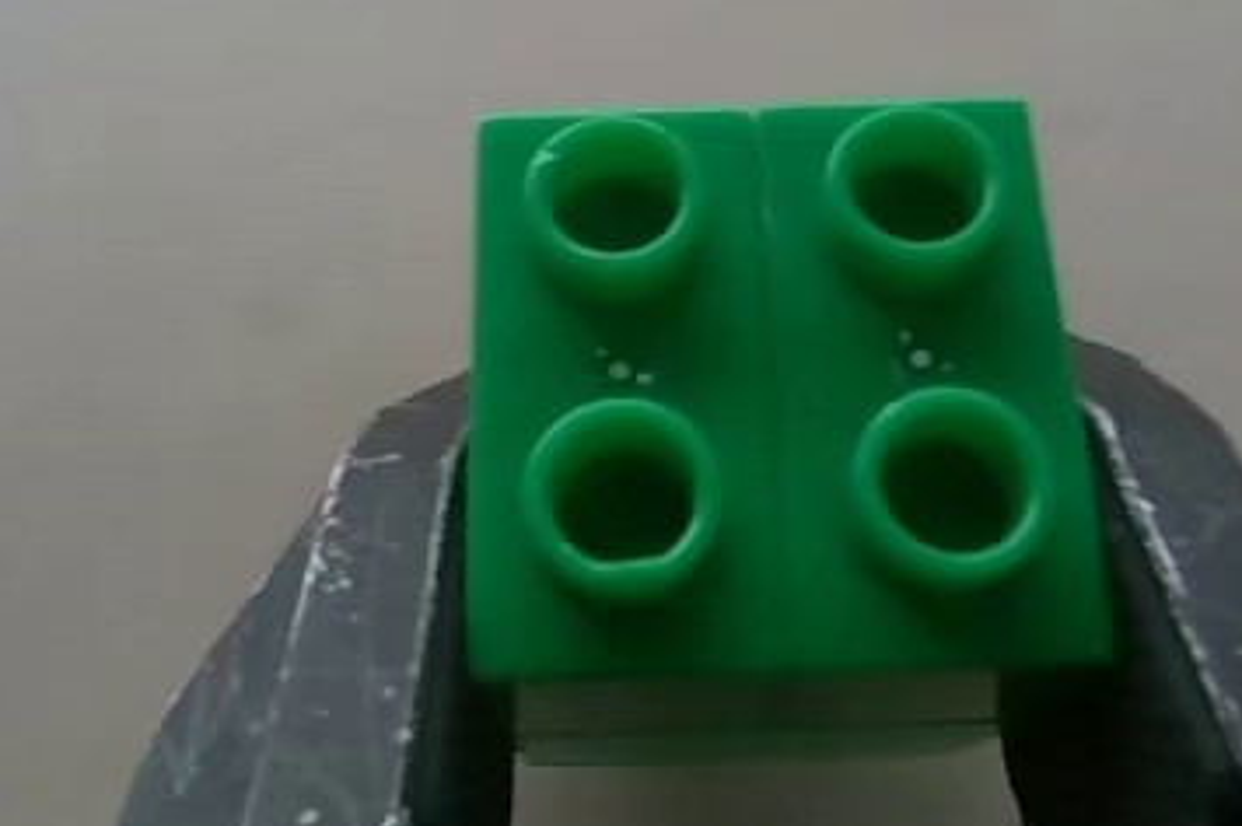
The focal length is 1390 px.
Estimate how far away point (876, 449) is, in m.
0.066
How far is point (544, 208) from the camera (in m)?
0.072
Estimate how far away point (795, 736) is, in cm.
8.3
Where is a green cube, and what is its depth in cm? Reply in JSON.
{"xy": [785, 509], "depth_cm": 6.8}
